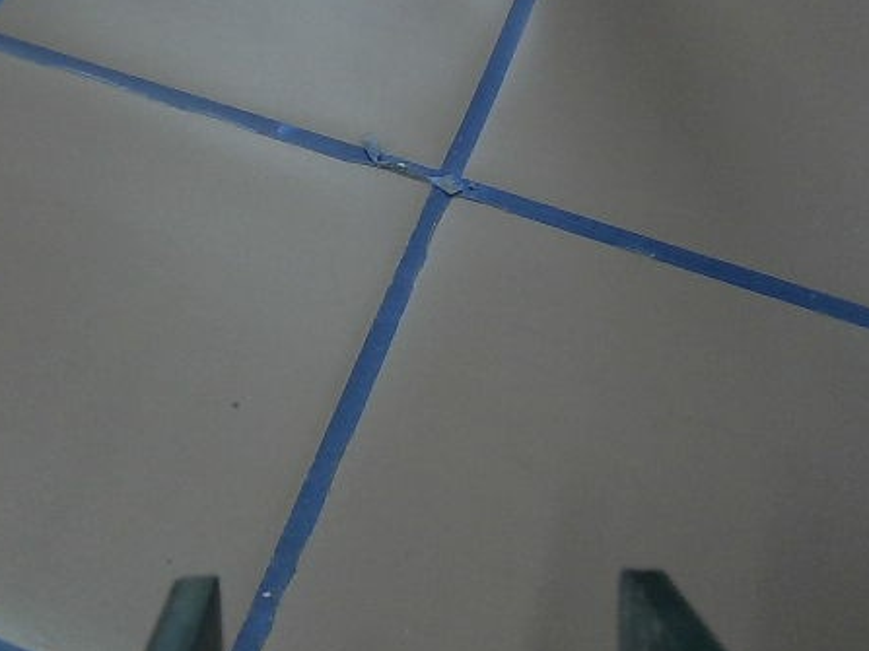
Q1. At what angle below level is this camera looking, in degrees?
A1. 63

